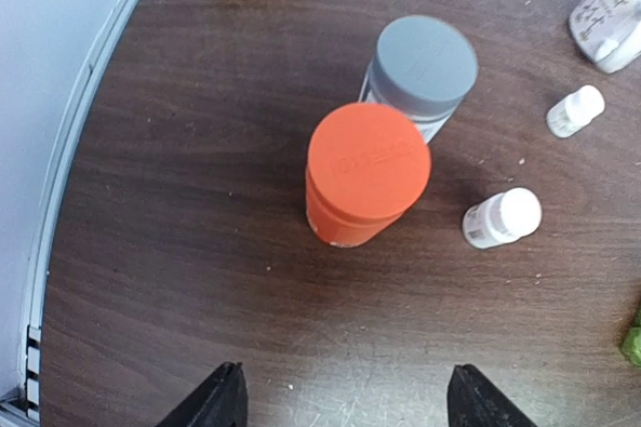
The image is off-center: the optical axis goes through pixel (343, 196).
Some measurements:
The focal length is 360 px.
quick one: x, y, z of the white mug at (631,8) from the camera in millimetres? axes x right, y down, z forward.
(267, -175, 234)

